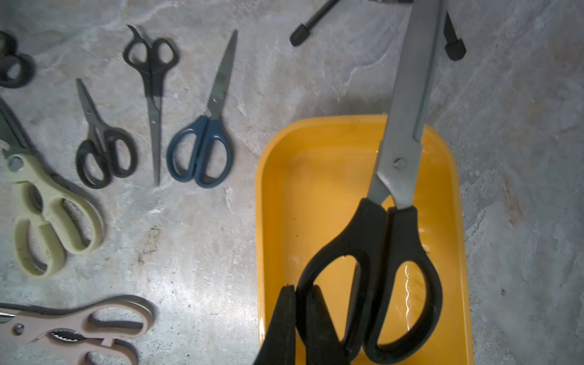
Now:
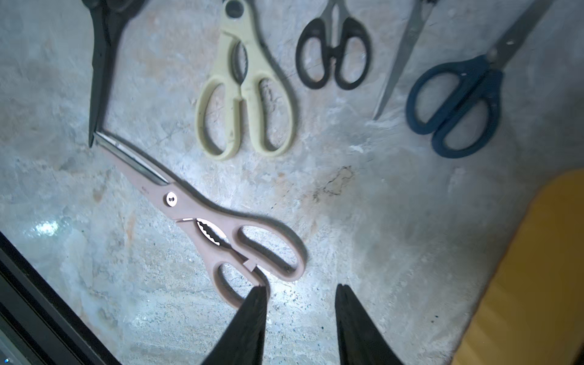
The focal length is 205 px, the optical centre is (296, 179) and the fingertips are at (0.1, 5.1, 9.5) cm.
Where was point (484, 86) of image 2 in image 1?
[210, 131]
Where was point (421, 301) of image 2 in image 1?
[247, 292]
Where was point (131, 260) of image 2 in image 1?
out of view
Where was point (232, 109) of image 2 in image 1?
[41, 234]
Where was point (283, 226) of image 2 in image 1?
[125, 297]
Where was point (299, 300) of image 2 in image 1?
[162, 345]
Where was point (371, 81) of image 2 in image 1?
[144, 162]
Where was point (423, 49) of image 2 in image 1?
[169, 125]
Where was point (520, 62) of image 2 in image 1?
[232, 105]
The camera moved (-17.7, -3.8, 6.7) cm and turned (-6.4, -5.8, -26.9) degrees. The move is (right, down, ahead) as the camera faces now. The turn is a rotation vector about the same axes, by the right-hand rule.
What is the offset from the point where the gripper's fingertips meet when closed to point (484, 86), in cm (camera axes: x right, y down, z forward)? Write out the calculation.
In image 1: (210, 131)
Lens distortion: small
With the camera's turn undone = (210, 131) rotated by (6.4, 5.8, 26.9) degrees = (266, 79)
Shift in x = 266 − 484 = -218 px
Pixels from centre = 266 − 296 = -30 px
Depth = (focal length × move right − pixels from centre × move ahead) ÷ shift = (205 × (-17.7) − (-30) × 6.7) ÷ (-218) = (-3628.5 − (-201)) ÷ (-218) = -3427.5 ÷ (-218) = 15.7 cm
Right of the camera ≈ 14.4 cm
Down from the camera ≈ -6.7 cm
Offset = (right, down, depth) − fingertips = (14.4, -6.7, 15.7) − (0.1, 5.1, 9.5) = (14.3, -11.8, 6.2) cm
Between the fingers? no
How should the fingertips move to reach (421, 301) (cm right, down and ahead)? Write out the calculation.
In image 1: (247, 292)
Lens distortion: small
With the camera's turn undone = (247, 292) rotated by (6.4, 5.8, 26.9) degrees = (232, 235)
Shift in x = 232 − 421 = -189 px
Pixels from centre = 232 − 296 = -64 px
Depth = (focal length × move right − pixels from centre × move ahead) ÷ shift = (205 × (-17.7) − (-64) × 6.7) ÷ (-189) = (-3628.5 − (-428.8)) ÷ (-189) = -3199.7 ÷ (-189) = 16.9 cm
Right of the camera ≈ 10.2 cm
Down from the camera ≈ 9.4 cm
Offset = (right, down, depth) − fingertips = (10.2, 9.4, 16.9) − (0.1, 5.1, 9.5) = (10.1, 4.3, 7.4) cm
Between the fingers? no
